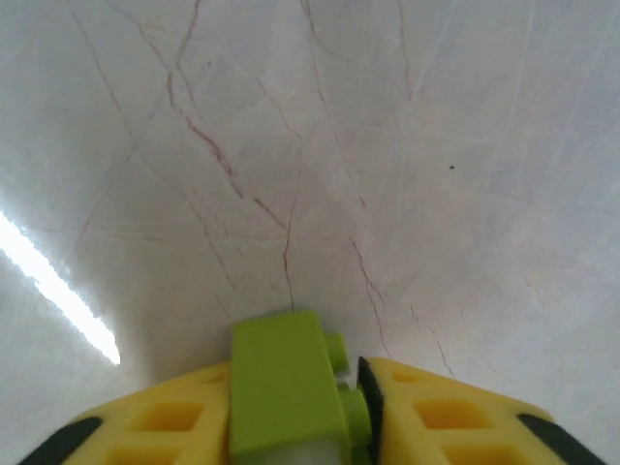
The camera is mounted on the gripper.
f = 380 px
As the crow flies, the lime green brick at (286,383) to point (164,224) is 1.5 in.
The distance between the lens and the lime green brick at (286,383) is 2.7 in.
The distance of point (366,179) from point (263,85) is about 1.1 in.
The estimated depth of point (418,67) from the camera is 2.9 in.
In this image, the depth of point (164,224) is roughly 2.8 in.
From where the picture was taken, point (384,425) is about 2.6 in away.
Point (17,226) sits 2.6 in from the camera.
